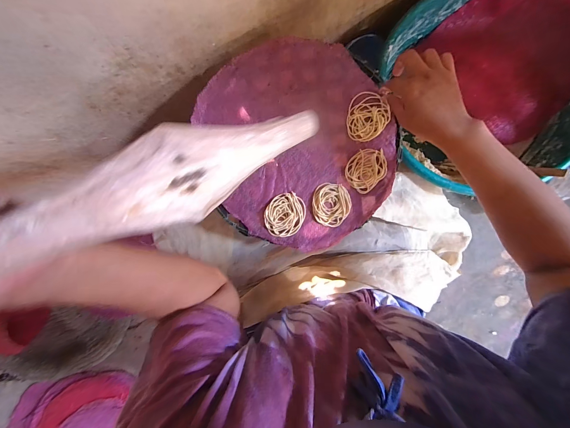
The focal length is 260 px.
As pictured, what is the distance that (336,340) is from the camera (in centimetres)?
30.3

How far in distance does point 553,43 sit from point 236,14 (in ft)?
2.113

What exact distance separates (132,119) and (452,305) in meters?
0.911

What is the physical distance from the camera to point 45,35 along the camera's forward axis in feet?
1.041

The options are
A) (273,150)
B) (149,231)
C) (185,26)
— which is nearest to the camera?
(149,231)

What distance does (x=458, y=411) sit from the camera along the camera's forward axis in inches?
8.49

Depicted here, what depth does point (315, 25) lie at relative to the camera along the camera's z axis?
0.507 meters

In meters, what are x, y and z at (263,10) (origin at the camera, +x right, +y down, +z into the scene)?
(-0.036, -0.338, 0.426)

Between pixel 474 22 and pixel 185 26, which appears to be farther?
pixel 474 22

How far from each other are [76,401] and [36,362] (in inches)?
7.89

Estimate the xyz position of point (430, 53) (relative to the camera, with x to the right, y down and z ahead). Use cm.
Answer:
(20.7, -22.9, 36.5)

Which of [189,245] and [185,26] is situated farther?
[189,245]

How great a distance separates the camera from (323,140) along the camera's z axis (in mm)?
458

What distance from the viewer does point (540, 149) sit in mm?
571

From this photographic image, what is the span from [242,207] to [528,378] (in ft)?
1.351

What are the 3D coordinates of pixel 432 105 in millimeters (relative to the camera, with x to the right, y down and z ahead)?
(202, -148, 351)

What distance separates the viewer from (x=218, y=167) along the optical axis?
20.0cm

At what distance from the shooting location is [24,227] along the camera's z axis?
0.432 ft

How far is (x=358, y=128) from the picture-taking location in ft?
1.471

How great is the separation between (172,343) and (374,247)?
420 mm

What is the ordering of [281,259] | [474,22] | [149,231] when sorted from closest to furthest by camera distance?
1. [149,231]
2. [281,259]
3. [474,22]

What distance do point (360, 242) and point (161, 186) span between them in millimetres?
447
